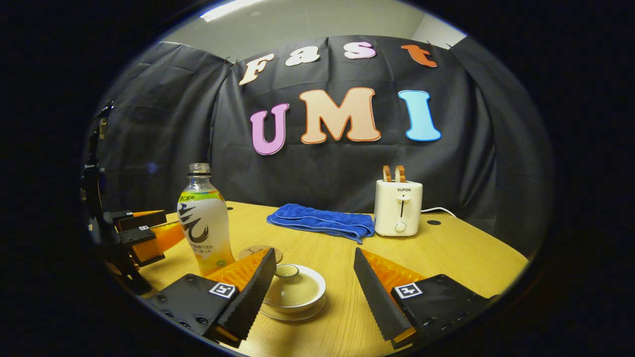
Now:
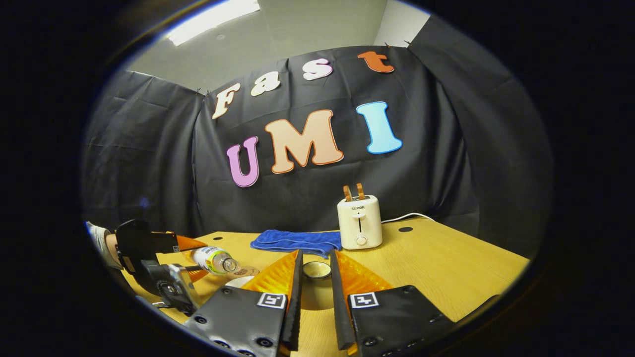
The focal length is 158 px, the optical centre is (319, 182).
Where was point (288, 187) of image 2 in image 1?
[315, 160]
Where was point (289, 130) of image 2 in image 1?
[326, 101]
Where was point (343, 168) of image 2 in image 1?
[378, 149]
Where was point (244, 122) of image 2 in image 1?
[275, 89]
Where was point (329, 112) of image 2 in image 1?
[371, 90]
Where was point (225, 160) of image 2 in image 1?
[248, 126]
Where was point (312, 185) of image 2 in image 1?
[342, 161]
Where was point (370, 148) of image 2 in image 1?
[409, 134]
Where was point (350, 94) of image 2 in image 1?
[393, 79]
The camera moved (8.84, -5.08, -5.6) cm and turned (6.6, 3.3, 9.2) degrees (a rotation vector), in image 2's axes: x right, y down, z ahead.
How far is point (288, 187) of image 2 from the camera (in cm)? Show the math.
Same point in image 1: (315, 160)
Lens distortion: small
With the camera's turn undone = (315, 160) rotated by (-6.6, -3.3, -9.2) degrees = (304, 180)
Shift in x = 304 - 288 = 16 px
Pixels from centre = 304 - 319 = -15 px
Depth = (focal length * move right - pixels from centre * move ahead) / shift = (158 * 8.84 - (-15) * (-5.6)) / 16 = (1396.72 - 84) / 16 = 1312.72 / 16 = 82.0 cm
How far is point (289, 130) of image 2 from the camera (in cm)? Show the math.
Same point in image 1: (326, 101)
Lens distortion: too large to triangulate
Estimated depth ≈ 83.0 cm
